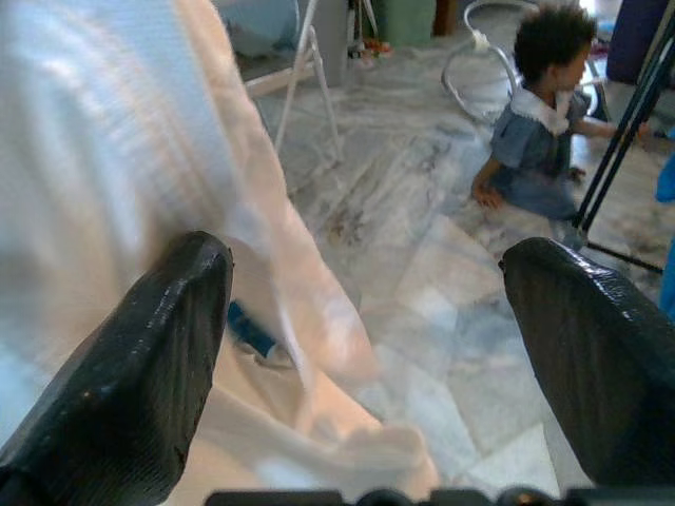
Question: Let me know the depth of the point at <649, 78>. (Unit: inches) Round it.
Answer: 38 inches.

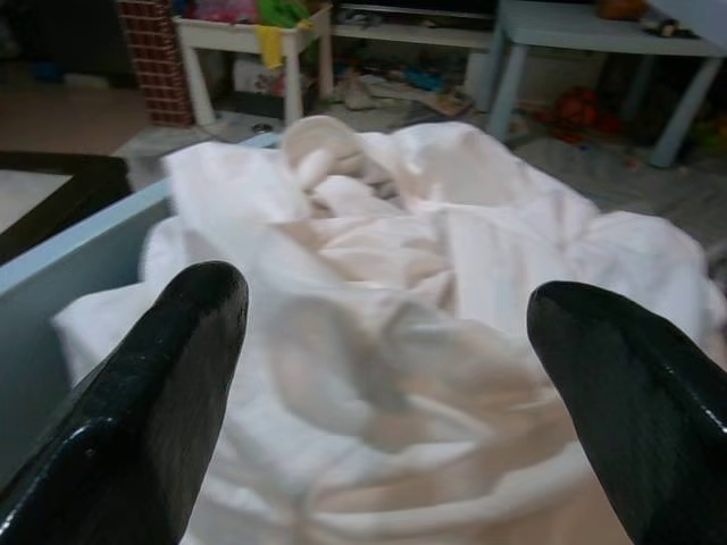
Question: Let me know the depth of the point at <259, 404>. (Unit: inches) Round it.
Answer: 8 inches.

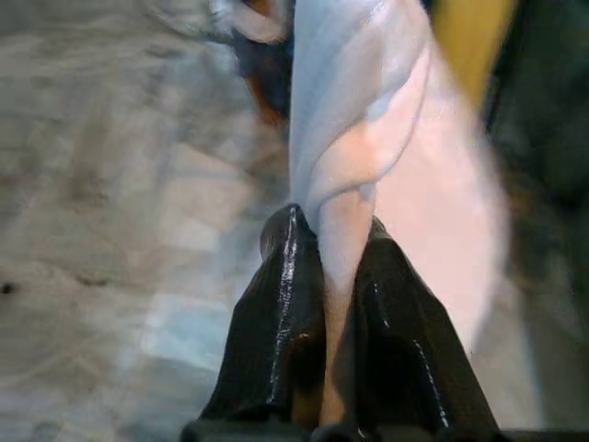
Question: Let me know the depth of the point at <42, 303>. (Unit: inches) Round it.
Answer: 35 inches.

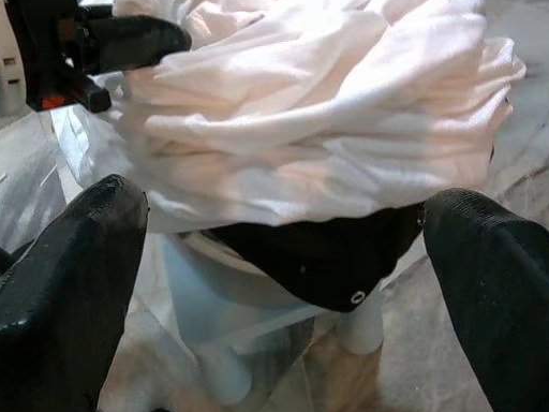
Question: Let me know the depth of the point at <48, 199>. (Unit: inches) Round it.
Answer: 43 inches.

